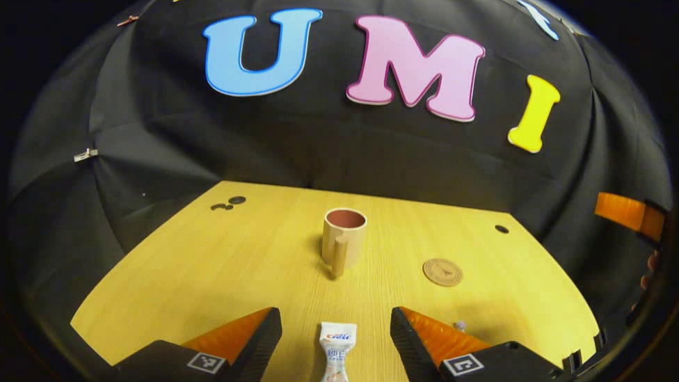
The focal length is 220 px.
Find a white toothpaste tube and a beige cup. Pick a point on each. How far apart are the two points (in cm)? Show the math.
White toothpaste tube: at (334, 367), depth: about 20.2 cm
Beige cup: at (341, 237), depth: about 34.4 cm
Offset across the image: about 16.2 cm
Depth offset = 34.4 - 20.2 = 14.2 cm
Total distance = sqrt(offset across the image^2 + depth offset^2) = sqrt(16.2^2 + 14.2^2) = 21.5 cm
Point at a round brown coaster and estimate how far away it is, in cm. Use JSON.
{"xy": [442, 271], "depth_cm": 41.1}
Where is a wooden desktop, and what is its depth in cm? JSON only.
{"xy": [206, 271], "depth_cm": 35.4}
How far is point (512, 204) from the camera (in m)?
0.643
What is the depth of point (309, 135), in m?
0.576
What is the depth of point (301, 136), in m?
0.581
